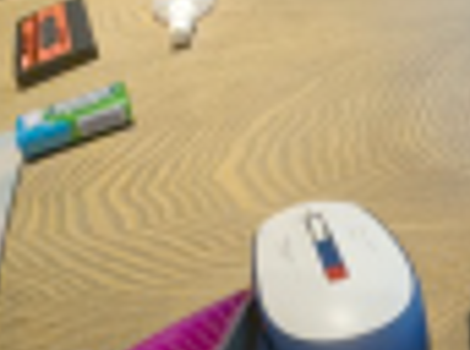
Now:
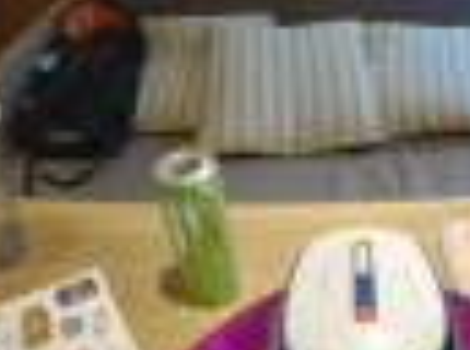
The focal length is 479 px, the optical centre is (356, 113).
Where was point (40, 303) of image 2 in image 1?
out of view
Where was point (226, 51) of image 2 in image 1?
out of view
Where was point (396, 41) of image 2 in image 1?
out of view
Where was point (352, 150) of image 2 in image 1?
out of view
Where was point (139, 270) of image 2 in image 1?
out of view
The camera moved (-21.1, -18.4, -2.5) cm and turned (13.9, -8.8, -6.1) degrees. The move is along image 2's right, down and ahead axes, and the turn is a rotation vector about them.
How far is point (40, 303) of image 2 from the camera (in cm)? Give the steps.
In image 1: out of view, so can't triangulate
Depth ≈ 40.3 cm
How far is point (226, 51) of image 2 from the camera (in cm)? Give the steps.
In image 1: out of view, so can't triangulate
Depth ≈ 126.0 cm
